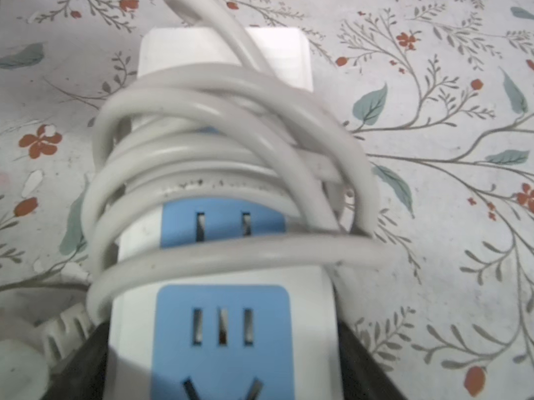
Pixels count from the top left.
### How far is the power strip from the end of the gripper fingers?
2.4 centimetres

